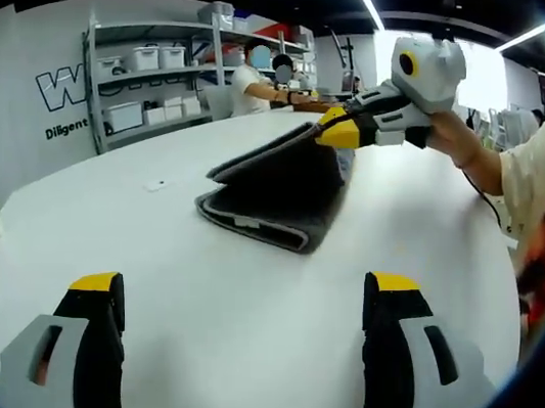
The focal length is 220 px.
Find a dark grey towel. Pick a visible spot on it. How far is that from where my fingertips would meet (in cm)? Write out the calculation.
Where the fingertips would meet: at (237, 264), depth ≈ 12.4 cm
Dark grey towel: at (279, 198), depth ≈ 27.2 cm
Forward = object depth - fingertip depth = 27.2 - 12.4 = 14.8 cm
Right of the fingertips ≈ 5.1 cm
Down from the fingertips ≈ -2.7 cm
Distance = √(forward² + right² + down²) = √(14.8² + 5.1² + (-2.7)²) = 15.9 cm
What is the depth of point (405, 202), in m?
0.247
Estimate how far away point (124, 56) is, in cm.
170.0
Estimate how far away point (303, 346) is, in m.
0.110
